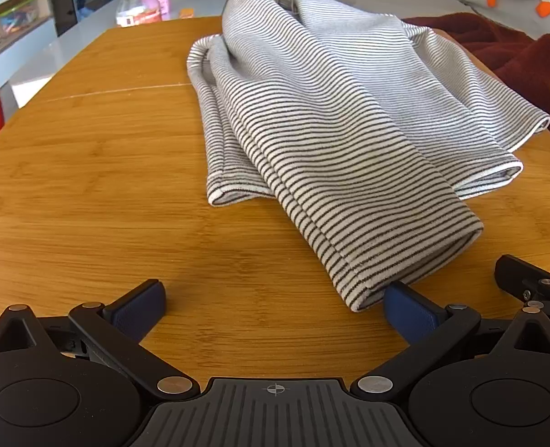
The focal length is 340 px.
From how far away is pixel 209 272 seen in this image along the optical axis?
0.539 ft

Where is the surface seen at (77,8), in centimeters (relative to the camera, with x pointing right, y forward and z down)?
(-189.7, 236.1, -201.9)

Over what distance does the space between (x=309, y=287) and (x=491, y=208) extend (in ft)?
0.453

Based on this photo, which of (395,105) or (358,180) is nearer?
(358,180)

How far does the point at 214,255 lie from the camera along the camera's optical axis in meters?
0.171

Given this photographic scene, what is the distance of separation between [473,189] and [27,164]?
335mm

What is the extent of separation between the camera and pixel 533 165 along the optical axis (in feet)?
0.749

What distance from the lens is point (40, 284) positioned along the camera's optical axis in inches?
6.05

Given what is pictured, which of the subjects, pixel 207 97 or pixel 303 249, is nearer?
pixel 303 249

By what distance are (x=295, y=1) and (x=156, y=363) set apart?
39.4 cm

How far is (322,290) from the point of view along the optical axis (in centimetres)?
15.8

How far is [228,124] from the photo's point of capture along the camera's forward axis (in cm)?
21.8

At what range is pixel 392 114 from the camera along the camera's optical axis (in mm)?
232

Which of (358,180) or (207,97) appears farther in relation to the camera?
(207,97)

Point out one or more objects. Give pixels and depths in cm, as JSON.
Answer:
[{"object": "shirt", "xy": [319, 122], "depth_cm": 19.8}]

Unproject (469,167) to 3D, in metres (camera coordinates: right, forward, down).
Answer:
(0.120, 0.183, -0.033)

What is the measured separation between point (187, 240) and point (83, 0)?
11.872ft

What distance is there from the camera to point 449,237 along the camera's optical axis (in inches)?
5.79
